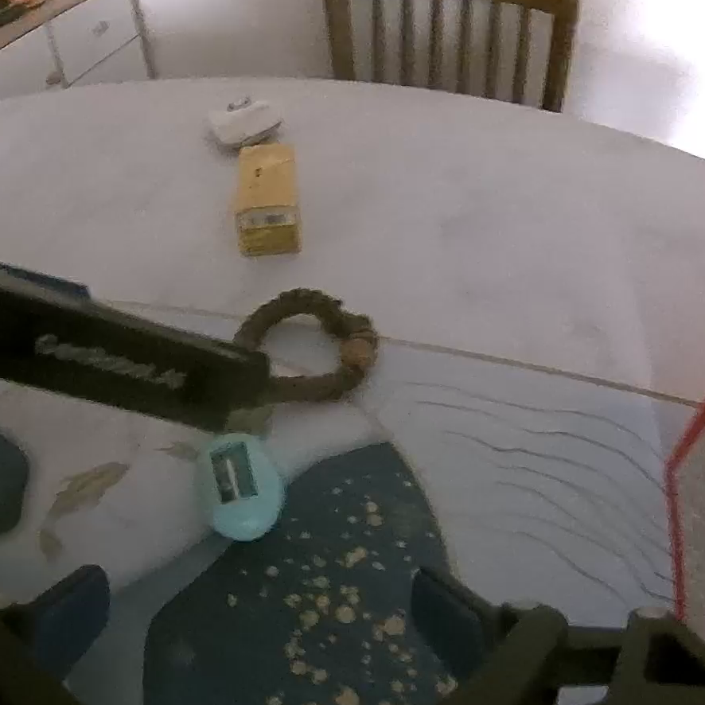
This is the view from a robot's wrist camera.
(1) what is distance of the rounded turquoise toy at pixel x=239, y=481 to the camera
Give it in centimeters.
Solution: 20.3 cm, roughly.
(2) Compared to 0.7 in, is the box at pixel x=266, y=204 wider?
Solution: Yes.
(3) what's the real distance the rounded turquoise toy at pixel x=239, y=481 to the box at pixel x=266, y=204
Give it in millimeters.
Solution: Looks like 154 mm.
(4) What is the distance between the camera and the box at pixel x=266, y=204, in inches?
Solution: Its depth is about 11.1 in.
